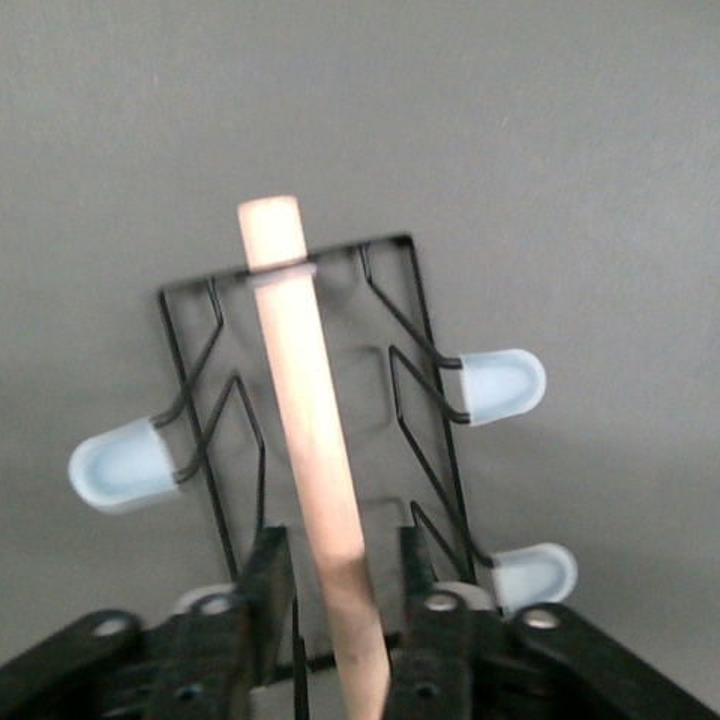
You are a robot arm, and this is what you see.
The rod located at x=341, y=578: how do the jaws need to move on all three axes to get there? Answer in cm. A rough figure will do.
0 centimetres left, then 1 centimetre up, then 1 centimetre back.
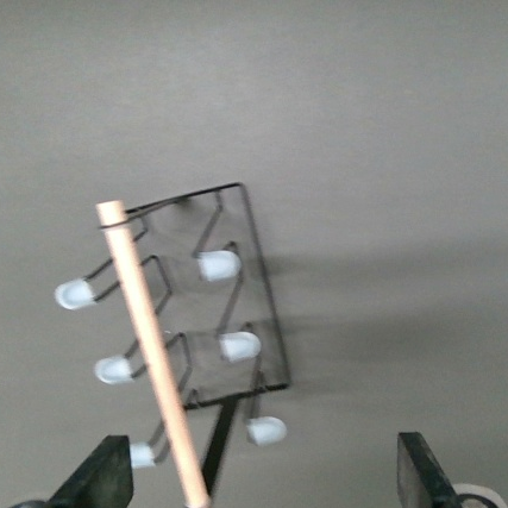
The rod located at x=155, y=358: how do the jaws need to move on all three axes to get there? Answer in cm. A rough figure will do.
7 centimetres left, then 1 centimetre up, then 10 centimetres forward.
